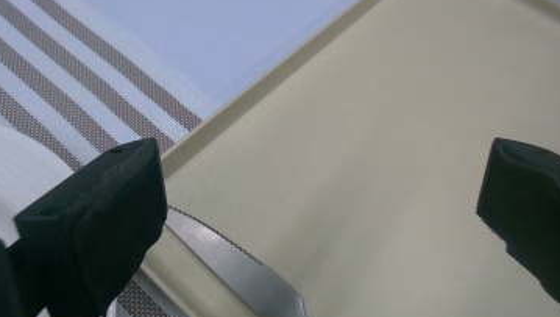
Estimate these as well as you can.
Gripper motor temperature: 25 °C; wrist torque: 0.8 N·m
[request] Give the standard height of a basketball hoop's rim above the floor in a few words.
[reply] 10 feet (about 3.05 m)
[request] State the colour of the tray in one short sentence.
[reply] The tray is beige.
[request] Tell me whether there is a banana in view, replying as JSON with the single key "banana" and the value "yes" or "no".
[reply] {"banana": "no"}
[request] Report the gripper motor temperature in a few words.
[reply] 25 °C
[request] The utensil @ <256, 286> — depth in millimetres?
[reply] 176mm
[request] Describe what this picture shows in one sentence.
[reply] A robot gripper's two dark fingers are over a shallow tray with a metal knife in it, next to a striped fabric and part of a white object.
